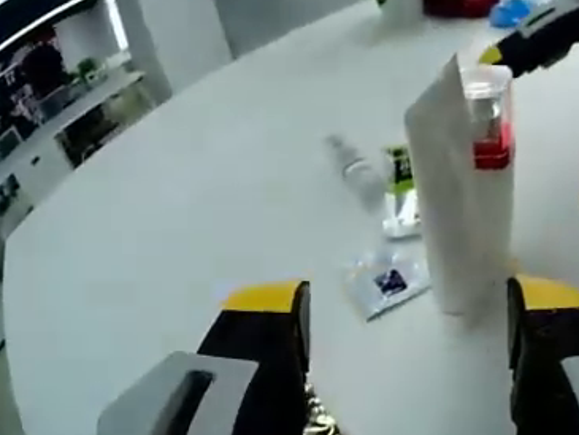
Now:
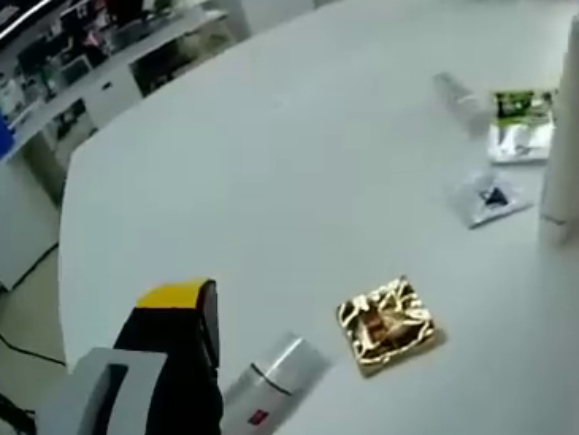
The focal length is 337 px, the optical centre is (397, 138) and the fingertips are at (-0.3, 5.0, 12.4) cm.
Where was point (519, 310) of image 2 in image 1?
[427, 407]
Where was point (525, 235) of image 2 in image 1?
[428, 321]
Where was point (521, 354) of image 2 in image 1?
out of view
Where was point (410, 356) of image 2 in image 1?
out of view
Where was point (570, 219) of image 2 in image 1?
[469, 306]
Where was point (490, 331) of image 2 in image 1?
[399, 432]
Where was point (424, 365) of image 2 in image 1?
out of view
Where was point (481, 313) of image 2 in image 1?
[388, 414]
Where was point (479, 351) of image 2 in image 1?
out of view
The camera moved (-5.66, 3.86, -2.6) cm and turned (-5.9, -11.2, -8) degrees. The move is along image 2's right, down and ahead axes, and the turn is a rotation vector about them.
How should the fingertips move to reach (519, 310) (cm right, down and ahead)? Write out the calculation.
In image 1: (427, 407)
Lens distortion: too large to triangulate
Depth: about 20.7 cm
Right of the camera: about 8.7 cm
Down from the camera: about 12.3 cm
From the fingertips = (right, down, depth) - fingertips = (8.7, 12.3, 20.7) - (-0.3, 5.0, 12.4) = (9.0, 7.3, 8.3) cm
Between the fingers? no
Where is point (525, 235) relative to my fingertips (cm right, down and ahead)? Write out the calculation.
In image 1: (428, 321)
Lens distortion: too large to triangulate
Depth: about 25.8 cm
Right of the camera: about 10.7 cm
Down from the camera: about 8.1 cm
From the fingertips = (right, down, depth) - fingertips = (10.7, 8.1, 25.8) - (-0.3, 5.0, 12.4) = (11.0, 3.1, 13.4) cm
Between the fingers? no
